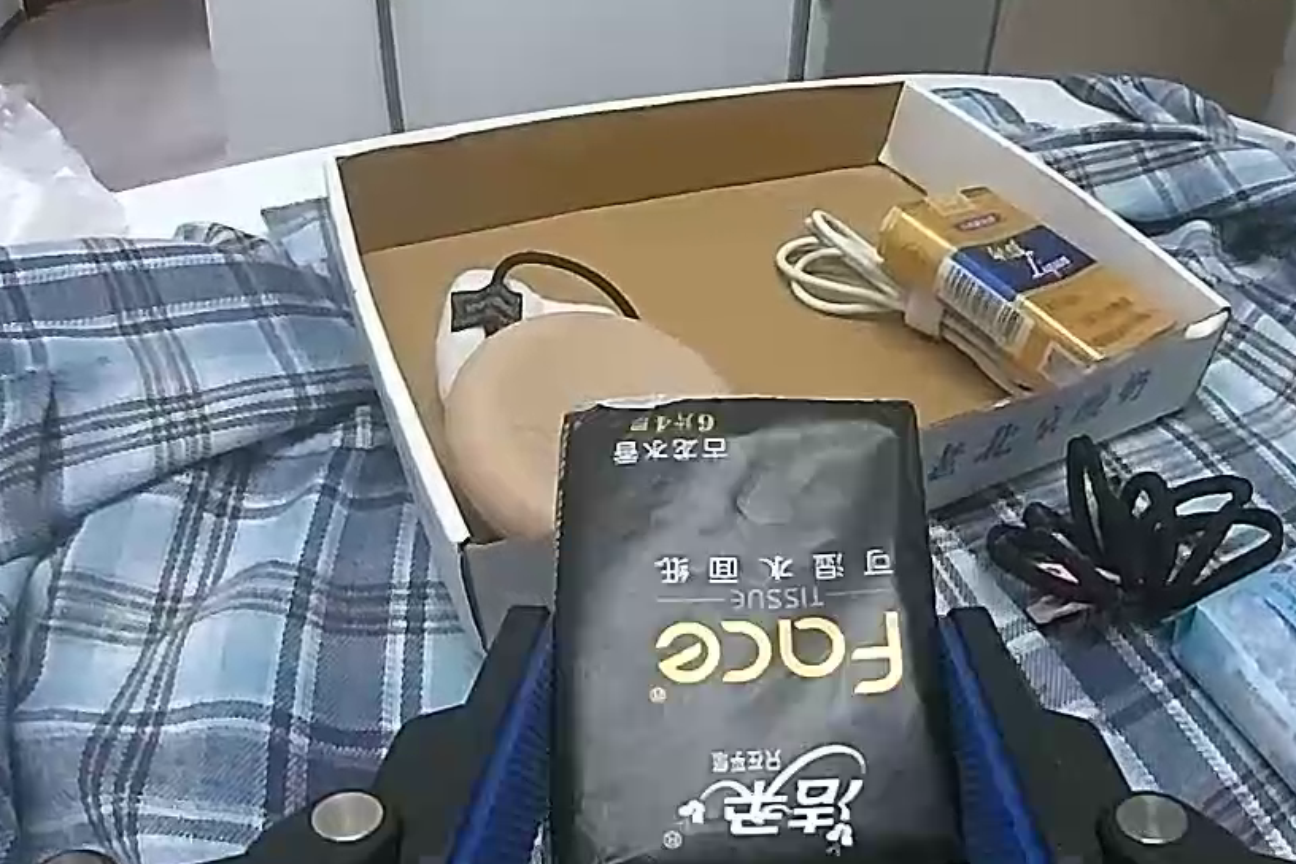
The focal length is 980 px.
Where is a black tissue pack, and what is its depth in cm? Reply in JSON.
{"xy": [745, 585], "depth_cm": 11.3}
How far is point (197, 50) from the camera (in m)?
2.59
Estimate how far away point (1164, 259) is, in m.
0.30
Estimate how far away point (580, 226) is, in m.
0.35
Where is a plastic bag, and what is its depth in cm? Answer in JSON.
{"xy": [21, 183], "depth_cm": 26.9}
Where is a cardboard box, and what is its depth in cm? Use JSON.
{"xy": [683, 197], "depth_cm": 37.2}
